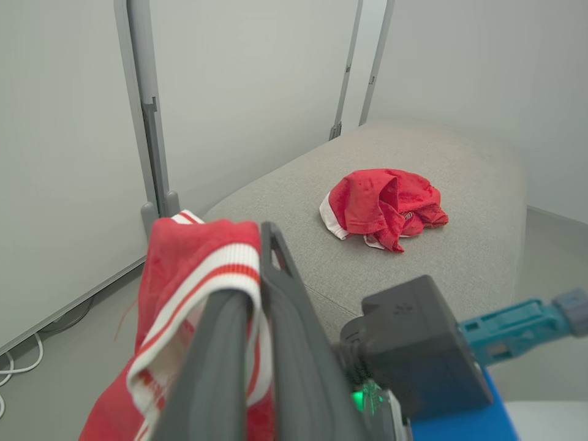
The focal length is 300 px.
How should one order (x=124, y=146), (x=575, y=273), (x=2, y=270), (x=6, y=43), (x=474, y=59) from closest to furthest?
(x=6, y=43) → (x=2, y=270) → (x=124, y=146) → (x=575, y=273) → (x=474, y=59)

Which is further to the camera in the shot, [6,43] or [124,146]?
[124,146]

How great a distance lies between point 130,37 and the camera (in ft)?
1.87

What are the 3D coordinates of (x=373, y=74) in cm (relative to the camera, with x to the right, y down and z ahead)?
(36.9, -67.9, 139.8)

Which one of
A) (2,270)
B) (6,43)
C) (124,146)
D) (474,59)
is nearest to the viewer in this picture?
(6,43)

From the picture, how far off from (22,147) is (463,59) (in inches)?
56.55

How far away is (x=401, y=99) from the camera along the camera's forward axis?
4.530ft

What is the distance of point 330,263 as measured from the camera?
1.582 feet

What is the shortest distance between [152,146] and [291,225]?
43.2 cm

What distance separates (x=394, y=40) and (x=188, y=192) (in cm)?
109.3

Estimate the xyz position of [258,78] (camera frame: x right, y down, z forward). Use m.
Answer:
(-0.113, -0.462, 0.950)

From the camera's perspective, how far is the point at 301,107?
1248 mm

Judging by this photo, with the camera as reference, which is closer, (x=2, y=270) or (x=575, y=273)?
(x=2, y=270)

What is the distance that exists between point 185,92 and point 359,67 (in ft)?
3.20

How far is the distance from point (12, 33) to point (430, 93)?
138.8 centimetres

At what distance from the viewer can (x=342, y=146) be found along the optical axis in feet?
2.98

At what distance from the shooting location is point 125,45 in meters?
0.56

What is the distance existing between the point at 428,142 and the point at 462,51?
0.53 m

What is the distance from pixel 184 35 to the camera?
66.3 centimetres

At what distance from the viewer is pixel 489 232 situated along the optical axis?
1.954 ft

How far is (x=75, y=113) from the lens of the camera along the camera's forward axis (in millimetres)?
531

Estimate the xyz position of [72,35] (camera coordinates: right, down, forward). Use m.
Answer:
(-0.394, -0.331, 0.475)

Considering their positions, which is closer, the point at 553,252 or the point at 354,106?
the point at 553,252
